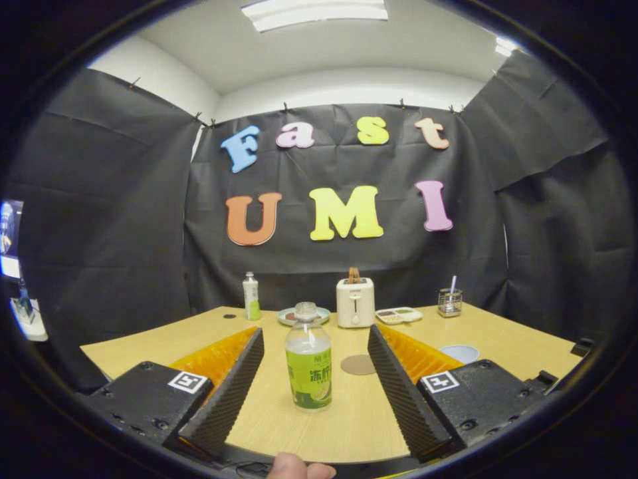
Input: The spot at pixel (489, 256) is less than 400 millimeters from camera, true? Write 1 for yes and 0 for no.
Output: 0
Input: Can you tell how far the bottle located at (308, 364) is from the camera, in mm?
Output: Roughly 209 millimeters.
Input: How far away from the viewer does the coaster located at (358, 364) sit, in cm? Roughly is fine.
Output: It's 37 centimeters away.
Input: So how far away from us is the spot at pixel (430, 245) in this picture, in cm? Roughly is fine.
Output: Depth: 88 centimeters.
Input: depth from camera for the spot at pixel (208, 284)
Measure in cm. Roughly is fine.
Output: 98 centimeters from the camera.
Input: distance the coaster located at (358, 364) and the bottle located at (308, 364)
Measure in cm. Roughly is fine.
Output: About 23 centimeters apart.
